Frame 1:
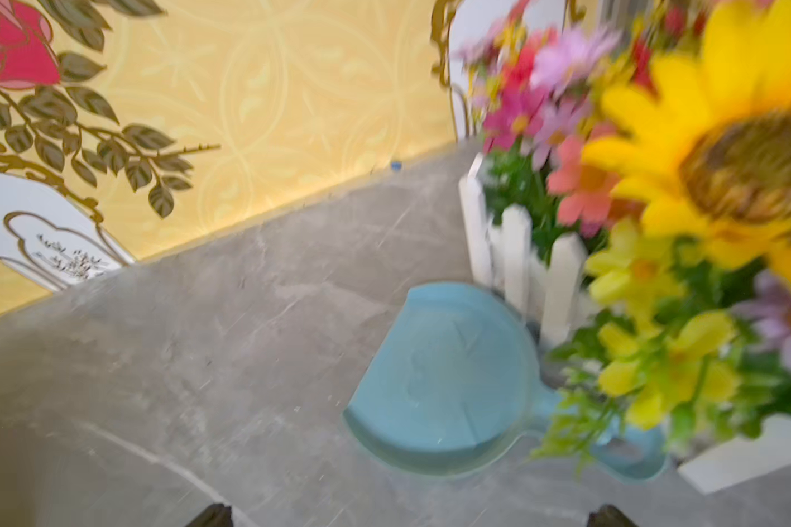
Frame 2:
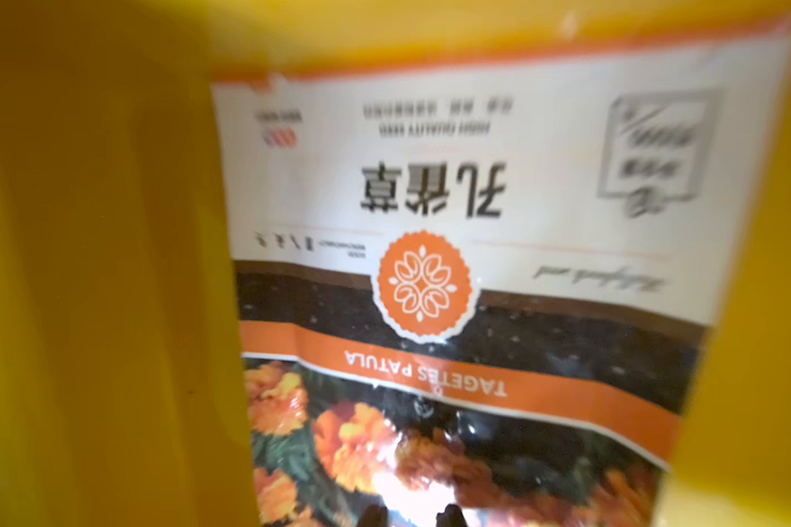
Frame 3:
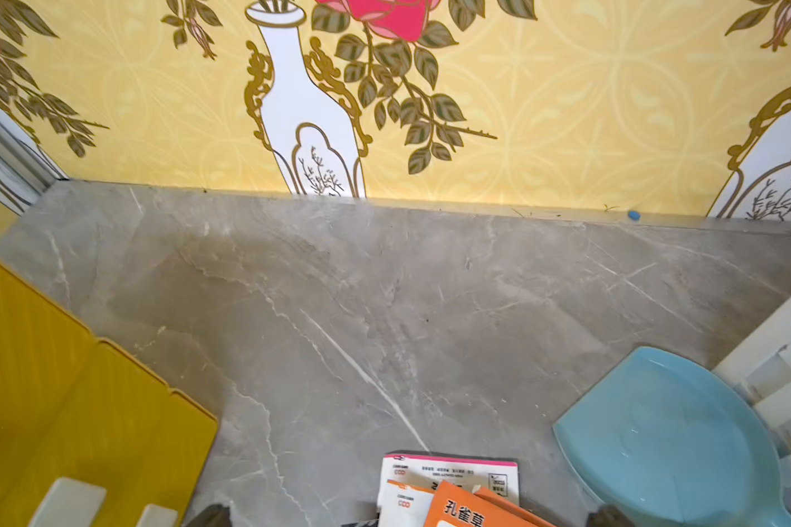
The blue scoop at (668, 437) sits 31.3 centimeters from the gripper's fingertips.
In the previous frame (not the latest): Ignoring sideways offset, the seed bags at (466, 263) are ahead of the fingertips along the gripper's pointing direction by 2.0 centimeters.
